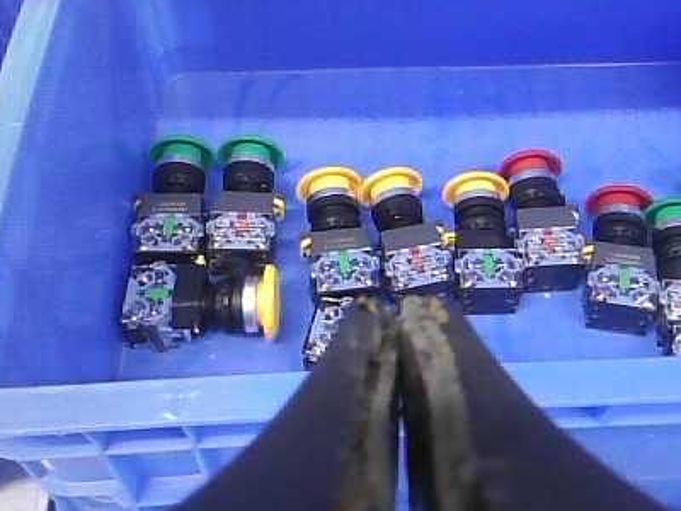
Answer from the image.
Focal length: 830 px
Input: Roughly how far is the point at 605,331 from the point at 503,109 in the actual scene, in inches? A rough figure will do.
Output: 7
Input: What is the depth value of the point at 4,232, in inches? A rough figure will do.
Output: 12
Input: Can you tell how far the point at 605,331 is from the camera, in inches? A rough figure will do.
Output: 18
